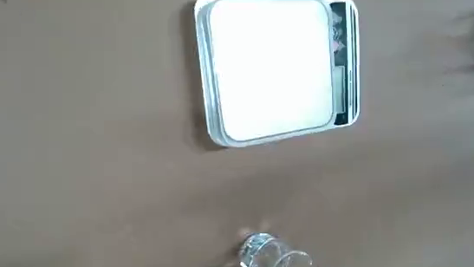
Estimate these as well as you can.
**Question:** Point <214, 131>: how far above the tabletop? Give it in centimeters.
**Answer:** It's 2.8 cm up.

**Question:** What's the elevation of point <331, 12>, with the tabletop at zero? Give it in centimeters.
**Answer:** Its height is 3.0 cm.

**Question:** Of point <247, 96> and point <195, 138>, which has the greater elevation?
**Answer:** It's point <247, 96>.

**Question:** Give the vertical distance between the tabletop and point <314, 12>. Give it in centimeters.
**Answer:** Its height is 3.2 cm.

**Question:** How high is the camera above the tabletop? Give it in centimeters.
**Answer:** The camera is at 34.3 cm.

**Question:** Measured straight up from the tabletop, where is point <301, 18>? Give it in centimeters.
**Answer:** It's 3.2 cm up.

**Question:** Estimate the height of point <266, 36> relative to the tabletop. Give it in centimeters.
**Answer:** Its height is 3.3 cm.

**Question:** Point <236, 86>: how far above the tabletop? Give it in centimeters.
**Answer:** Its height is 3.5 cm.

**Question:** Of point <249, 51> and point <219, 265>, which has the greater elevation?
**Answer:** It's point <249, 51>.

